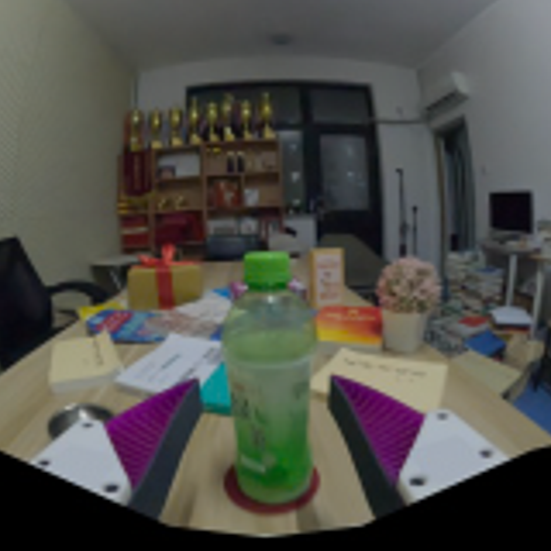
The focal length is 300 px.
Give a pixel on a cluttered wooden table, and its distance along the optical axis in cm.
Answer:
(36,397), 30.7 cm

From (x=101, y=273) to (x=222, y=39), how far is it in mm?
2772

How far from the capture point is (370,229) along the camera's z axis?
3.55 meters

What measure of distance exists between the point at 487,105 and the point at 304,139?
216.0 cm

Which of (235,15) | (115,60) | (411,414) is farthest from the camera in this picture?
(115,60)

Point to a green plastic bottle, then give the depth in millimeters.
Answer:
(273,390), 158 millimeters

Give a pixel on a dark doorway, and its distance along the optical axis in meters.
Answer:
(339, 156), 3.349 meters

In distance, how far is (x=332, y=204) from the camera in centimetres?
345.9

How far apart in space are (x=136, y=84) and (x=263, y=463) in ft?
13.37

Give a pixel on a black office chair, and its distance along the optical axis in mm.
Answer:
[25,297], 1124 mm

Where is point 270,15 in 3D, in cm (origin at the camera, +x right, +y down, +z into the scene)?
(-2.7, -247.1, 204.6)

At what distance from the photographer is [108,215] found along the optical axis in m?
2.71

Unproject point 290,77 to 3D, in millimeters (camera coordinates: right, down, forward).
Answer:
(203, -2372, 3048)

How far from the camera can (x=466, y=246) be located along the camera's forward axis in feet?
10.19

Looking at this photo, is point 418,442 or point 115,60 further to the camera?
point 115,60

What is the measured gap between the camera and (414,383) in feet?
1.17

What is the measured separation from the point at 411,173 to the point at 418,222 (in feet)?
2.06

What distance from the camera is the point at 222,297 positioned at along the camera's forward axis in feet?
2.67

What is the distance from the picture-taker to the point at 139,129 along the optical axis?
291.0cm

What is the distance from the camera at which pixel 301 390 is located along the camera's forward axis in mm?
165
